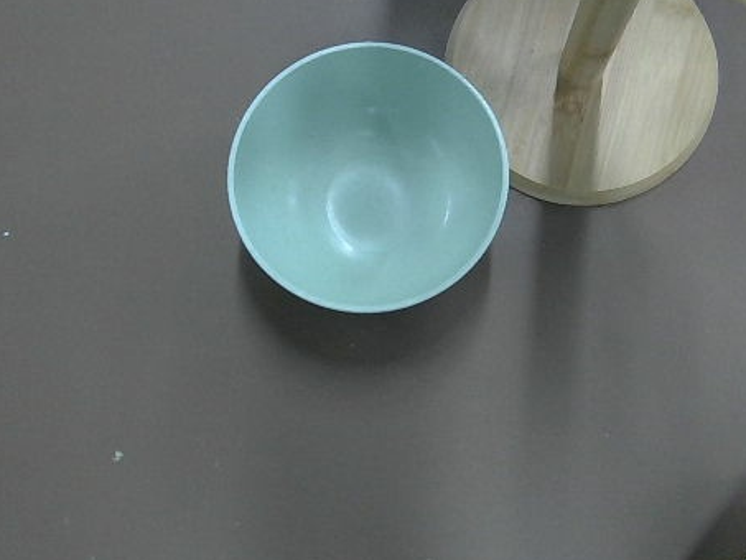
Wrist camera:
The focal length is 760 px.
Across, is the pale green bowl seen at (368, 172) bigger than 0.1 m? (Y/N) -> Y
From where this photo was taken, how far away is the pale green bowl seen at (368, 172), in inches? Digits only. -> 16
